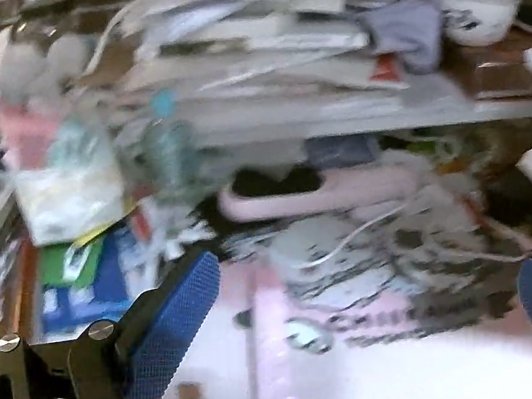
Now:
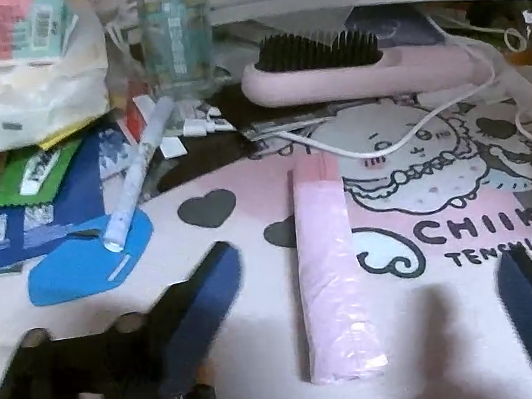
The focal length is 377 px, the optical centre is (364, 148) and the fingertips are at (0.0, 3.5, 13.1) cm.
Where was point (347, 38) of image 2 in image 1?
[298, 168]
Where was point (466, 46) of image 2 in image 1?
[395, 167]
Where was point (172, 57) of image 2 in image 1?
[169, 174]
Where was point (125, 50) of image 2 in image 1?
[131, 159]
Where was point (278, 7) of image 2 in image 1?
[248, 137]
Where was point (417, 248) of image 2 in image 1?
[327, 334]
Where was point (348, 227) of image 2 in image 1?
[283, 320]
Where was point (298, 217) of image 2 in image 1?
[254, 310]
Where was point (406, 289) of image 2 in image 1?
[316, 360]
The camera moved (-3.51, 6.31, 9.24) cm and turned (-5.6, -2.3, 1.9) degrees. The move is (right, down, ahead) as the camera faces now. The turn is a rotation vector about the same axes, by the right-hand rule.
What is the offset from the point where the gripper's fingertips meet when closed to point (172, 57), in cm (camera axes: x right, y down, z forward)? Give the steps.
Same point in image 1: (169, 174)
Lens distortion: too large to triangulate
Depth by eye: about 23.7 cm
Right of the camera: about -13.6 cm
Down from the camera: about -6.4 cm
Offset = (right, down, depth) - fingertips = (-13.6, -6.4, 23.7) - (0.0, 3.5, 13.1) = (-13.6, -9.9, 10.6) cm
Would the fingertips close on that exact spot? no
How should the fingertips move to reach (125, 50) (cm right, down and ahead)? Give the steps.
Same point in image 1: (131, 159)
Lens distortion: too large to triangulate
Depth by eye: about 23.6 cm
Right of the camera: about -18.0 cm
Down from the camera: about -7.4 cm
Offset = (right, down, depth) - fingertips = (-18.0, -7.4, 23.6) - (0.0, 3.5, 13.1) = (-18.0, -10.9, 10.5) cm
Would the fingertips close on that exact spot? no
